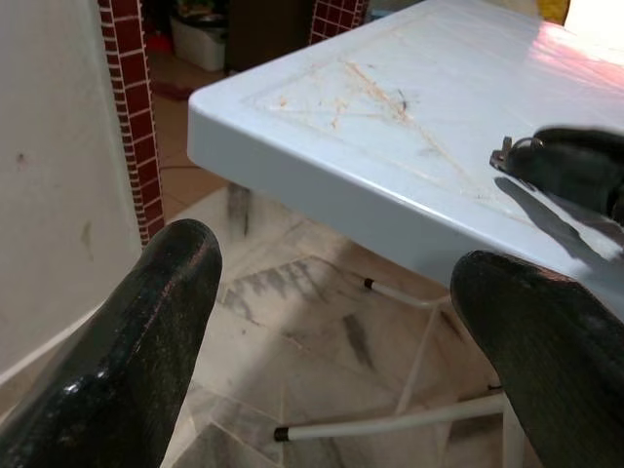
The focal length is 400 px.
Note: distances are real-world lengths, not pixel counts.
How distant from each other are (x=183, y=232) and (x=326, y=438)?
841mm

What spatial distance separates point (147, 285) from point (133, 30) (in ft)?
2.215

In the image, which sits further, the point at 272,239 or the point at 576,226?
the point at 272,239

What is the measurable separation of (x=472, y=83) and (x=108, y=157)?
0.609 meters

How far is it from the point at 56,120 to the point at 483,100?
0.597 metres

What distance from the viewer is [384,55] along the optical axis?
409 mm

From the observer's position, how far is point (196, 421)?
2.625 ft

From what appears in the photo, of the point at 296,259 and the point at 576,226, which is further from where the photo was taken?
the point at 296,259

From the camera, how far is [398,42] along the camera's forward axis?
45.5cm

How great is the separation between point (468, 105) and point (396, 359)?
740 millimetres

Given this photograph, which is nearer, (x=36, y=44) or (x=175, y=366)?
(x=175, y=366)

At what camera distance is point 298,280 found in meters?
1.087

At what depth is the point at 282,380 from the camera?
34.62 inches

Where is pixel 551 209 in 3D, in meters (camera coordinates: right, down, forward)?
(0.142, -0.014, 0.238)

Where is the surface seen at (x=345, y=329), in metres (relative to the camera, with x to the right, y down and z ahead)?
(0.073, 0.242, 0.995)

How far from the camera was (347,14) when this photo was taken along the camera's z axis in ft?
4.088

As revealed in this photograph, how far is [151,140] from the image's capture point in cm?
73.5

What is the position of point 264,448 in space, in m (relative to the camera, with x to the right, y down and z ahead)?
(-0.103, 0.432, 0.788)

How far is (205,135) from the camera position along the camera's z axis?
0.866 ft

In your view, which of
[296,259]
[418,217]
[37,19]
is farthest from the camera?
[296,259]

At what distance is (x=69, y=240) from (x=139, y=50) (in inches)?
14.01

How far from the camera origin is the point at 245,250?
113.5 cm

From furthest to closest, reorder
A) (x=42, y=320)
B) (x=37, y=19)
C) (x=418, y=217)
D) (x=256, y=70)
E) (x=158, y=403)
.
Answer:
(x=42, y=320), (x=37, y=19), (x=256, y=70), (x=418, y=217), (x=158, y=403)
